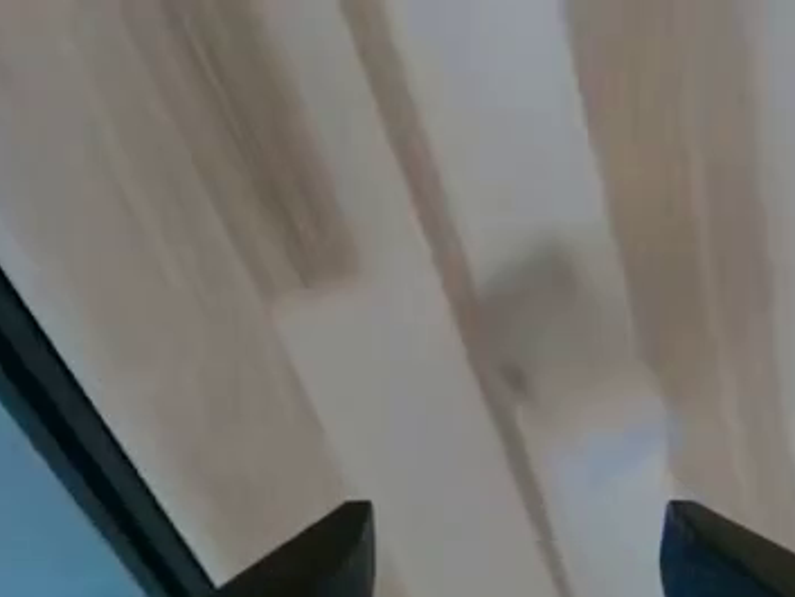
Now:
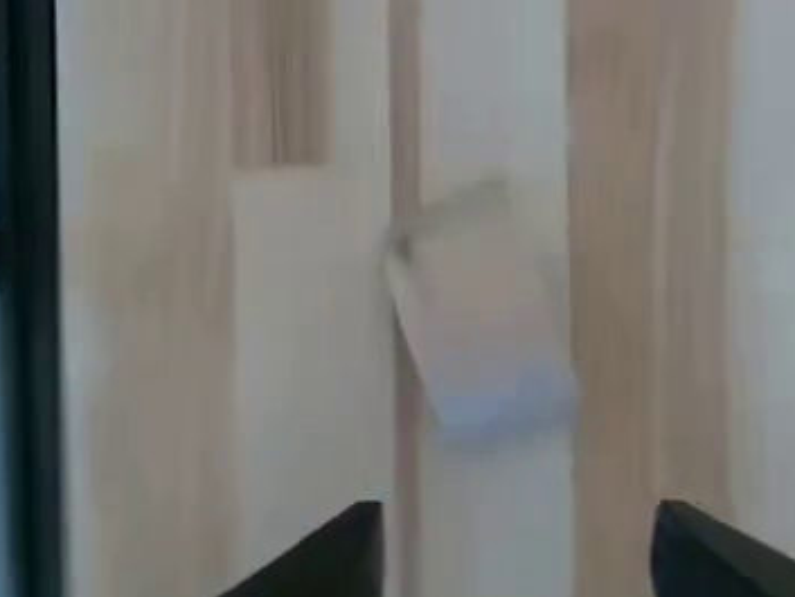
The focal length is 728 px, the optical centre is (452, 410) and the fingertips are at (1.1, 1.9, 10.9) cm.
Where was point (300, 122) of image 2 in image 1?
[319, 242]
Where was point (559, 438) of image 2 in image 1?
[659, 458]
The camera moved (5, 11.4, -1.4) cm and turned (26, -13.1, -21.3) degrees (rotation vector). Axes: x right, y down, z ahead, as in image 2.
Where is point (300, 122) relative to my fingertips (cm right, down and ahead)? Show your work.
In image 1: (319, 242)
Lens distortion: small
With the camera's turn undone = (319, 242) rotated by (-26, 13.1, 21.3) degrees = (494, 567)
Disparity in y = 567 - 122 = 445 px
Pixels from centre = 567 - 410 = 157 px
Depth = (focal length * move down - pixels from centre * move ahead) / disparity = (728 * 11.4 - 157 * (-1.4)) / 445 = (8299.2 - (-219.8)) / 445 = 8519 / 445 = 19.1 cm
Right of the camera = (x - centre x) * depth / focal length = (300 - 452) * 19.1 / 728 = -4.0 cm
Down from the camera = (y - centre y) * depth / focal length = (122 - 410) * 19.1 / 728 = -7.6 cm
From the fingertips = (right, down, depth) - fingertips = (-4.0, -7.6, 19.1) - (1.1, 1.9, 10.9) = (-5.1, -9.5, 8.2) cm
If I closed now, would that point be between the fingertips? no
